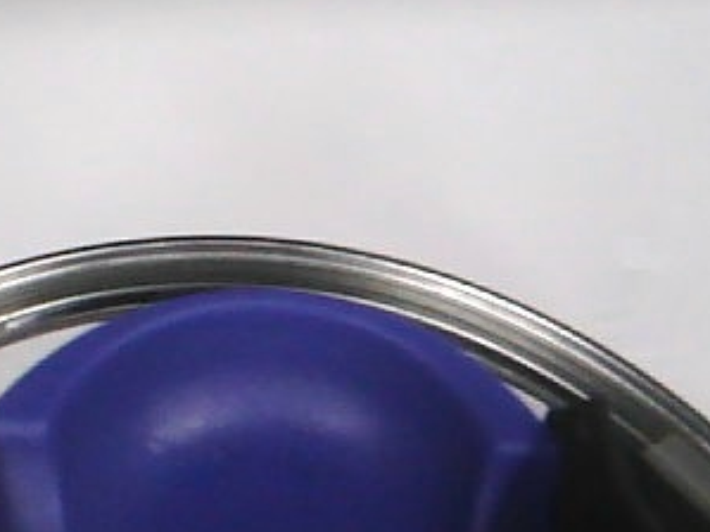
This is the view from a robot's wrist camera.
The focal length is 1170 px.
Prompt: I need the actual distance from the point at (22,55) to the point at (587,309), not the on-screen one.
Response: 26.4 cm

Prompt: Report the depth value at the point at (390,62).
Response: 43.5 cm

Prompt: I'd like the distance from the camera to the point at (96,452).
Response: 11.0 cm

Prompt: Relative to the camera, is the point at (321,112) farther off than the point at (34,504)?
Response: Yes

